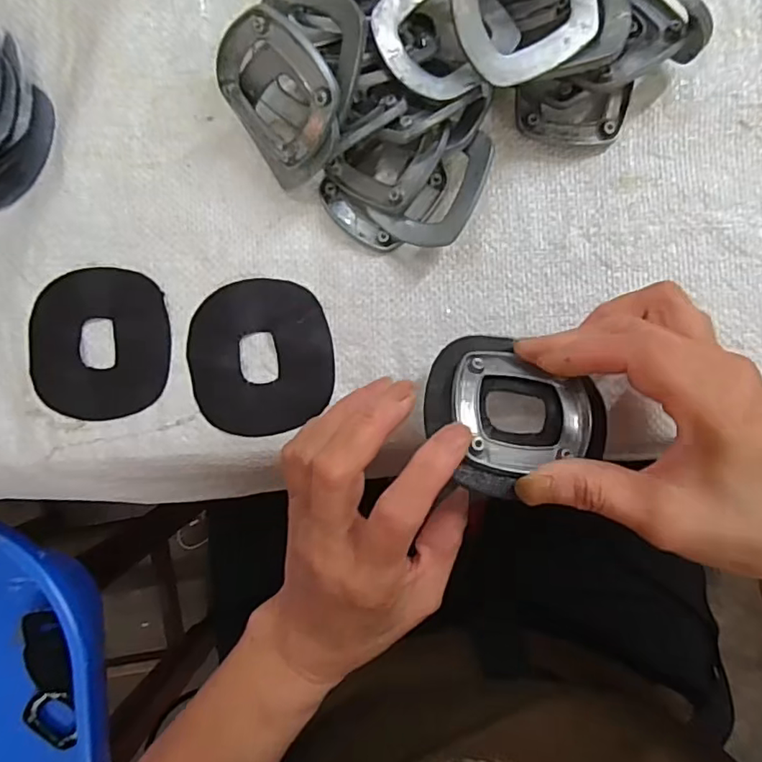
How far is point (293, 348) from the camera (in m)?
0.297
